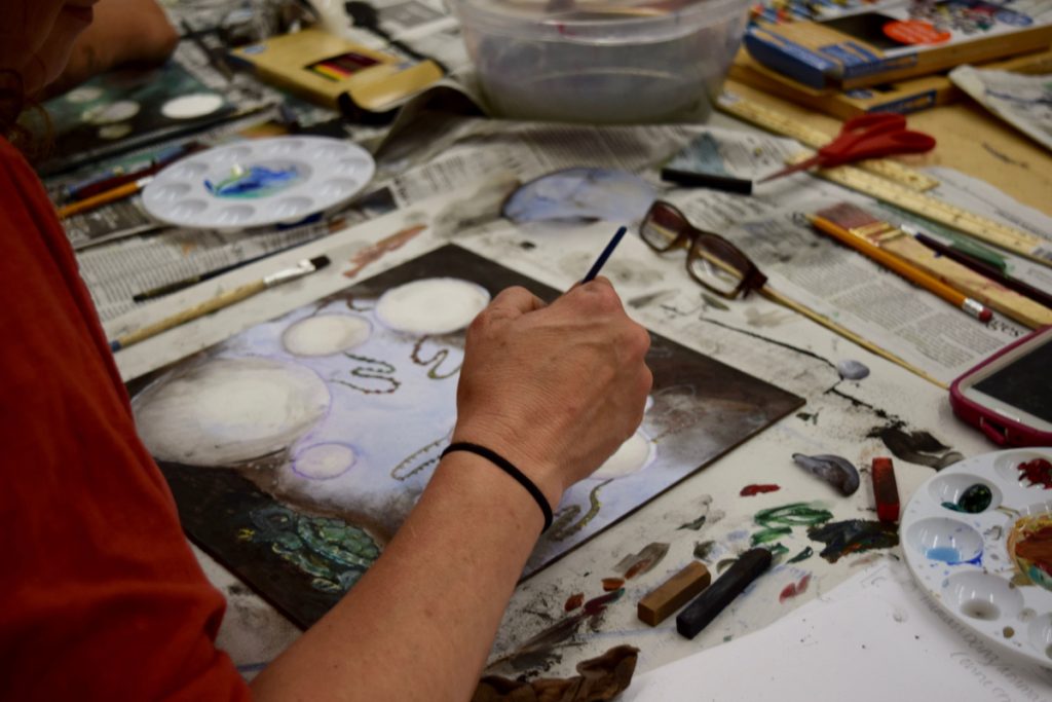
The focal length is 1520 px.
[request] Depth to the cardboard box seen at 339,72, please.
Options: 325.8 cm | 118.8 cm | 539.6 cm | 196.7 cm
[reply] 118.8 cm
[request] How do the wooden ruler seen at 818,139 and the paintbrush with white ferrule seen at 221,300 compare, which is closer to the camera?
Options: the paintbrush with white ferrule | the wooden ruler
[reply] the paintbrush with white ferrule
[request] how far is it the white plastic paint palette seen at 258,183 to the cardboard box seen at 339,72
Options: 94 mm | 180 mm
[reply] 180 mm
